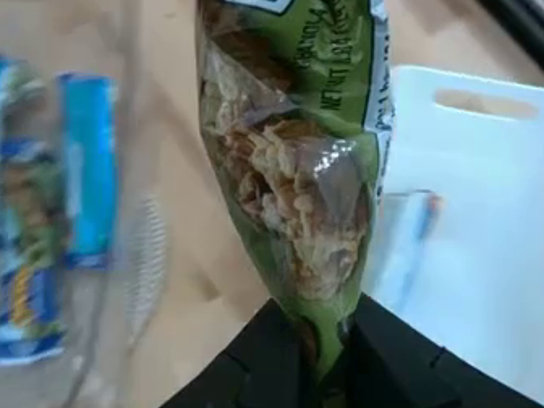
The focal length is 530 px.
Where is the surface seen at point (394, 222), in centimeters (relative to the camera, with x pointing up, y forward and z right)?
(-1.1, 31.4, 7.3)

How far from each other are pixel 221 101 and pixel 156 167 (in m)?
0.274

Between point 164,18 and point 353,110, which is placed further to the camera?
point 164,18

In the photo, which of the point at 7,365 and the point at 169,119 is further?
the point at 169,119

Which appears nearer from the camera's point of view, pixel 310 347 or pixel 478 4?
pixel 310 347

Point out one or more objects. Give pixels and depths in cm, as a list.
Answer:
- green bar (293, 177): 7.9 cm
- white bin (523, 225): 33.3 cm

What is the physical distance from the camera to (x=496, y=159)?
0.342m

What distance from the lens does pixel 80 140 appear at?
32.0 cm

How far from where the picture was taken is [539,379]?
300 millimetres

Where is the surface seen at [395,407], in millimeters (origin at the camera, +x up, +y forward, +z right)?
(-26, 67, 16)

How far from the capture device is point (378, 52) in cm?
8.5

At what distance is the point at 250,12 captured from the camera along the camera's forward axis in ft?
0.274

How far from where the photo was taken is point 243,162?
0.083m

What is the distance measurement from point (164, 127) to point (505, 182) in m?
0.230

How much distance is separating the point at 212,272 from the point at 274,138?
256 millimetres

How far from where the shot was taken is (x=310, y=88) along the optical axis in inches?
3.26

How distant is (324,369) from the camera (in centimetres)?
8.3
